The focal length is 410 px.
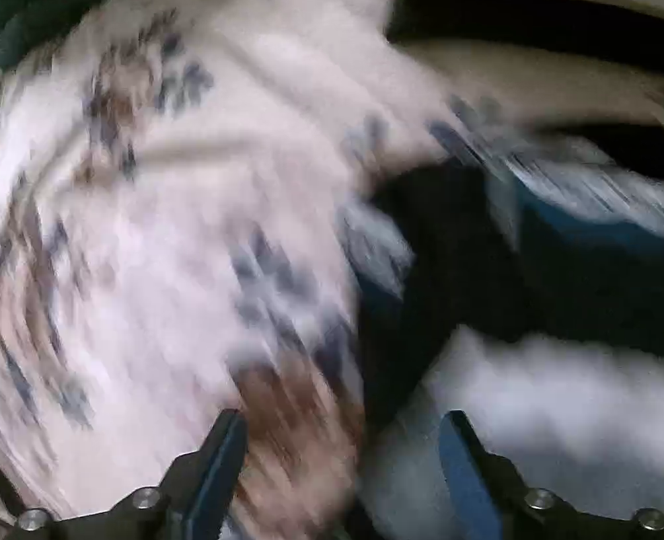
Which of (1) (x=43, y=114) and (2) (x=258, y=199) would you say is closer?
(2) (x=258, y=199)

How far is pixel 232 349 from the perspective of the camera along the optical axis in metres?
0.281

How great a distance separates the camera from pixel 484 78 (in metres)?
0.236

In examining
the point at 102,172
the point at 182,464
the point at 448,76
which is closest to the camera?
the point at 182,464

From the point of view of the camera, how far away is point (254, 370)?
0.271 metres

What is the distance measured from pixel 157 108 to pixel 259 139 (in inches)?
5.54

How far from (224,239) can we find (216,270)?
0.077 feet

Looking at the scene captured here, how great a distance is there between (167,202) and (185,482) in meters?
0.290

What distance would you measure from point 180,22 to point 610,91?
1.331 ft

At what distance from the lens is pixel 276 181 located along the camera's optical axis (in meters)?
0.285

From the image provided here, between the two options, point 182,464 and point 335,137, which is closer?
point 182,464

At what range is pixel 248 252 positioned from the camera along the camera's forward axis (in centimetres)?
28.7

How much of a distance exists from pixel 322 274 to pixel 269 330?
0.054 m

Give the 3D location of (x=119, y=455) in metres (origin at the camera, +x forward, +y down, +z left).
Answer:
(0.308, 0.165, 0.199)

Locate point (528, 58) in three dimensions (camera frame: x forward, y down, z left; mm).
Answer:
(224, -147, -129)

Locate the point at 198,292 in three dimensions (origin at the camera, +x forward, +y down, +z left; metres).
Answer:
(0.301, 0.016, 0.103)

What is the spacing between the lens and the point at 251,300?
0.281 m

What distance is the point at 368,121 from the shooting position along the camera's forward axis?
0.264m

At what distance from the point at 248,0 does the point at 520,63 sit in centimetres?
25.6

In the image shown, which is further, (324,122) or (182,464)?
(324,122)

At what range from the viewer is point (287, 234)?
277 millimetres

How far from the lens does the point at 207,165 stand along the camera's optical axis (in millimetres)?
312

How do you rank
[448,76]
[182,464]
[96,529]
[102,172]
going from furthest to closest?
1. [102,172]
2. [448,76]
3. [182,464]
4. [96,529]
